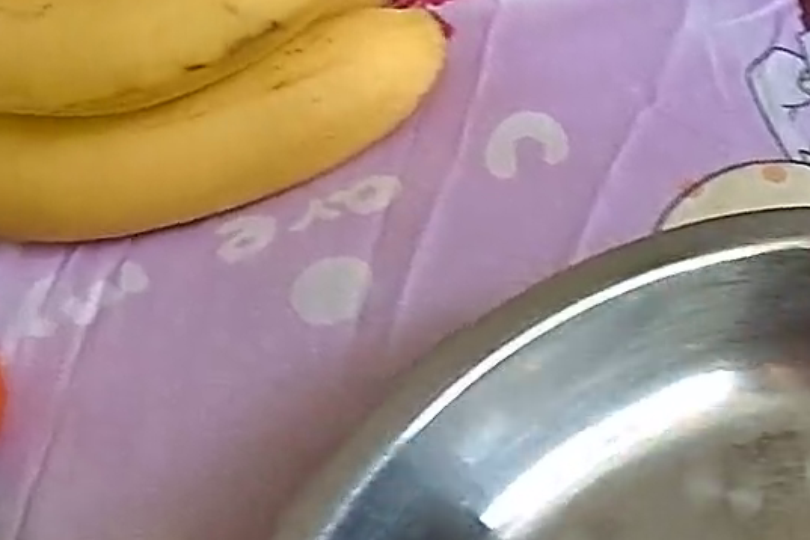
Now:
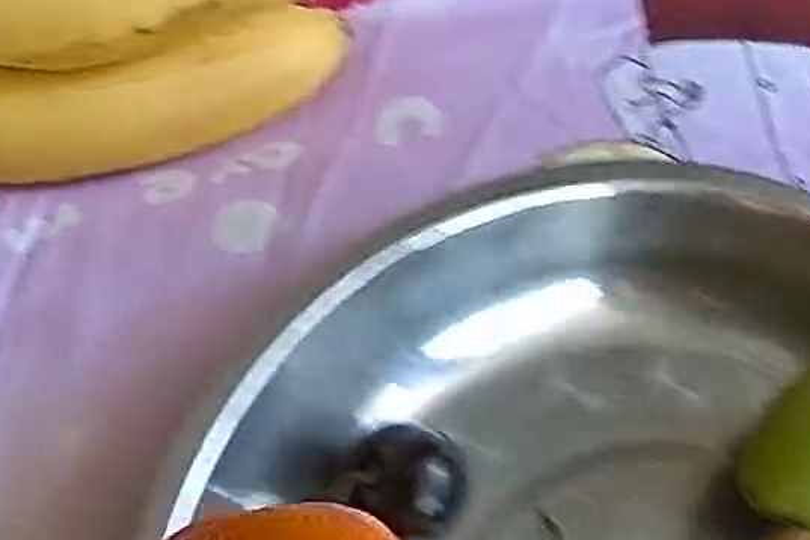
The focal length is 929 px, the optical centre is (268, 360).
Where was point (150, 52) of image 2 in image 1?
[209, 83]
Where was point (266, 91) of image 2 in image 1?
[351, 120]
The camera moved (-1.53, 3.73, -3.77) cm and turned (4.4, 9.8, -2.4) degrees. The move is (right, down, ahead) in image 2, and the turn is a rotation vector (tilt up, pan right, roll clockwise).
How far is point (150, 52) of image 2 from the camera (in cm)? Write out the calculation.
In image 1: (209, 83)
Lens distortion: too large to triangulate
Estimated depth ≈ 25.7 cm
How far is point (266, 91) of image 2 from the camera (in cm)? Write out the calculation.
In image 1: (351, 120)
Lens distortion: too large to triangulate
Estimated depth ≈ 26.8 cm
